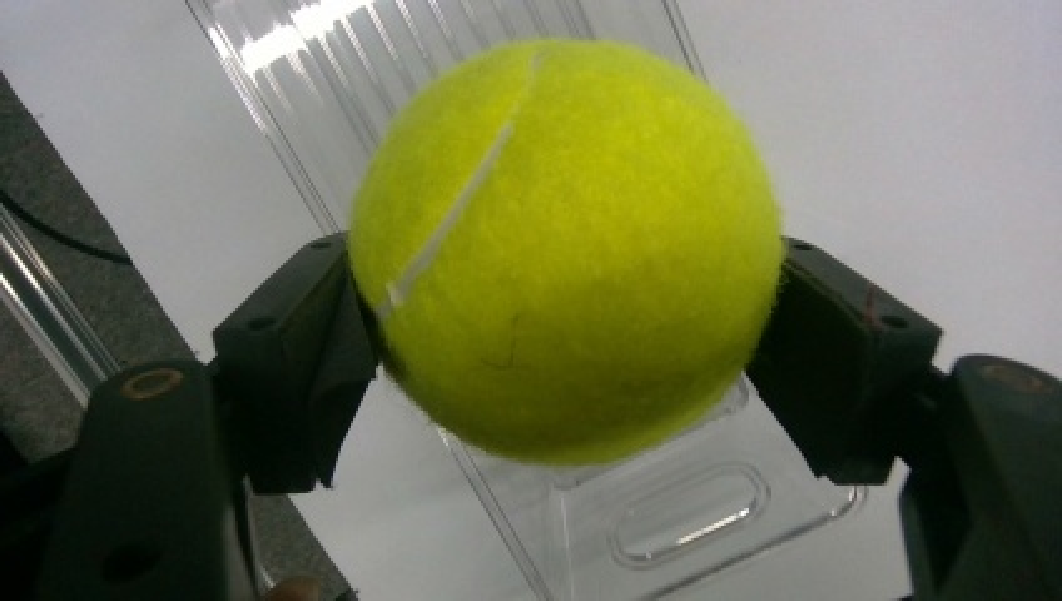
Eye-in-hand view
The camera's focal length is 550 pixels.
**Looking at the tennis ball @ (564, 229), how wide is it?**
about 5.8 cm

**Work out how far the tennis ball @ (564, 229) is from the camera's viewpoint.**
about 6.4 cm

